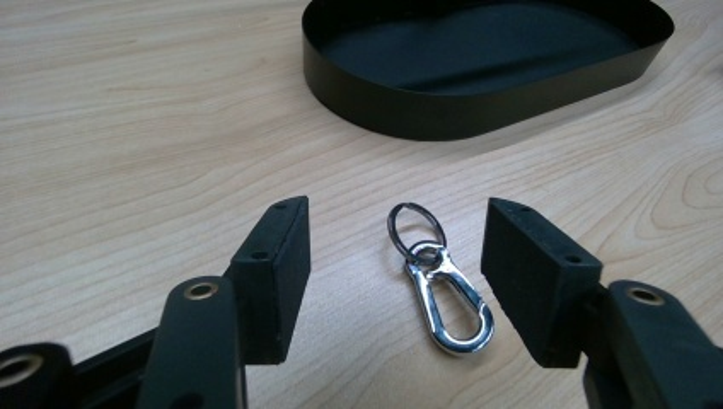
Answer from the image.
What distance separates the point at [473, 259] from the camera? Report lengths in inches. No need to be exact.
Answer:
About 6in.
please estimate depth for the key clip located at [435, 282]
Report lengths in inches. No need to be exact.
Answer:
Depth: 6in.
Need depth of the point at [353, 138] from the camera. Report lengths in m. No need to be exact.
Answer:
Estimated at 0.21m.
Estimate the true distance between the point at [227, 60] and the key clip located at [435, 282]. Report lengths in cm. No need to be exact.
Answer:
Estimated: 20cm.
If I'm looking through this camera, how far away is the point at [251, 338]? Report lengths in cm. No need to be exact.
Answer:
7cm.
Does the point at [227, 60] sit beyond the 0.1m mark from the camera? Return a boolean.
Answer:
true
